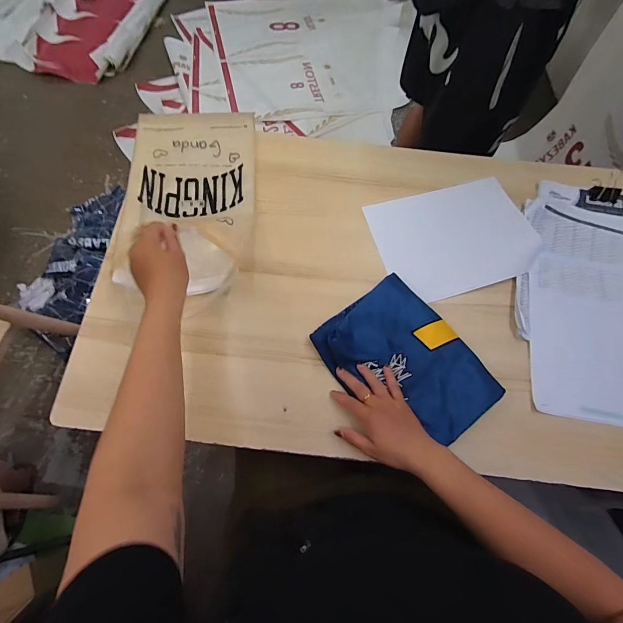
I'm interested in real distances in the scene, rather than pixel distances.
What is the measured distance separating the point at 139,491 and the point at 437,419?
14.96 inches

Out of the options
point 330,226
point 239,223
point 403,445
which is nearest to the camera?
point 403,445

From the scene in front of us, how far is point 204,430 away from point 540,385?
51.8cm

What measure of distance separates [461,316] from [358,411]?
0.848 ft

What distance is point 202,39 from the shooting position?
77.60 inches

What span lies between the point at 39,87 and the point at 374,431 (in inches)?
91.62

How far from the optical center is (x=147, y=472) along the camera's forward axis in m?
0.308

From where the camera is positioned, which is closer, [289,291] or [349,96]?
[289,291]

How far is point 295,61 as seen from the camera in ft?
6.309

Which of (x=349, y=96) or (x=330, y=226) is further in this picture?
(x=349, y=96)

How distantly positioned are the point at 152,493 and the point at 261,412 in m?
0.223

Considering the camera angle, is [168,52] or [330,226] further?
[168,52]

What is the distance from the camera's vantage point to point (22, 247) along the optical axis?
4.428 ft

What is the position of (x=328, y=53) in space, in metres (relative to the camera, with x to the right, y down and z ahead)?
(0.101, -1.504, 1.947)

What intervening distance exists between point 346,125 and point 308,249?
4.533ft

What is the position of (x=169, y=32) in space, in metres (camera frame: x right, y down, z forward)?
(-0.829, -1.633, 1.958)

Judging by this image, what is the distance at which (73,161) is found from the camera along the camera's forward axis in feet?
5.002

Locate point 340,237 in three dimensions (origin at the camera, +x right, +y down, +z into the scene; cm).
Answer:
(5.4, -13.7, 61.5)

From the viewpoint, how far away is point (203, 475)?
3.315 feet

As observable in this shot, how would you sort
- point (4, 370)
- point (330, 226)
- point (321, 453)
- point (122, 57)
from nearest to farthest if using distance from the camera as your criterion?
1. point (321, 453)
2. point (330, 226)
3. point (4, 370)
4. point (122, 57)

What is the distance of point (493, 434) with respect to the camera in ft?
1.702

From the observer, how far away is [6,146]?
1.500 m

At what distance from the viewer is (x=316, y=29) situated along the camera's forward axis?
206.9 centimetres
